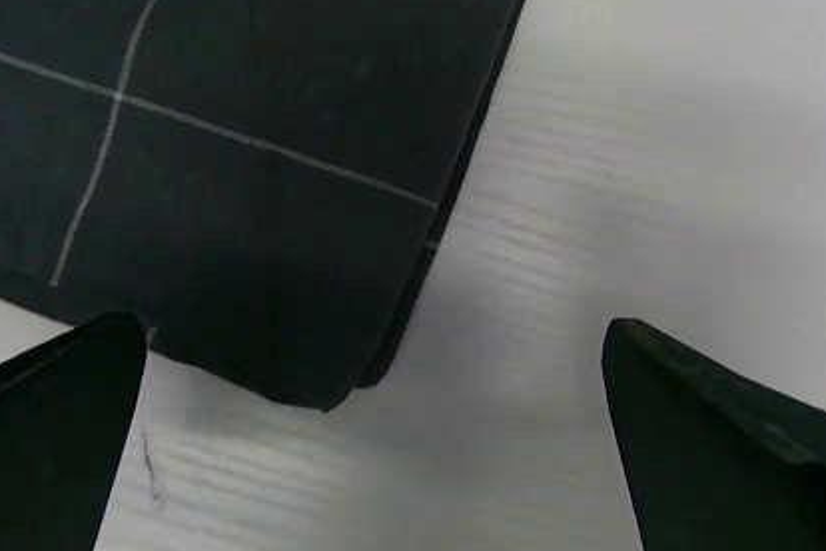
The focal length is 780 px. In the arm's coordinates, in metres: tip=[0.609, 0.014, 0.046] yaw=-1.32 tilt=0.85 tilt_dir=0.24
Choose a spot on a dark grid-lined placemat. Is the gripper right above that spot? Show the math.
Dark grid-lined placemat: at (140, 32)
Going straight down, the gripper lands at: (374, 319)
Error right in the picture ~ -0.049 m
Error up in the picture ~ 0.061 m
Picture right, in the arm's axes = (cos(yaw), sin(yaw)) = (cos(-1.32), sin(-1.32)) = (0.248, -0.969)
Picture up, in the arm's axes = (-sin(yaw), cos(yaw)) = (0.969, 0.248)
Move = error right * picture right + error up * picture up = -0.049 * (0.248, -0.969) + 0.061 * (0.969, 0.248) = (0.047, 0.063) m
New position = tip + move = (0.609, 0.014) + (0.047, 0.063) = (0.656, 0.077) m
Distance to move = sqrt(0.047**2 + 0.063**2) = 0.079 m
Lined up (within 0.02 m)? 0.079 >= 0.02, so no
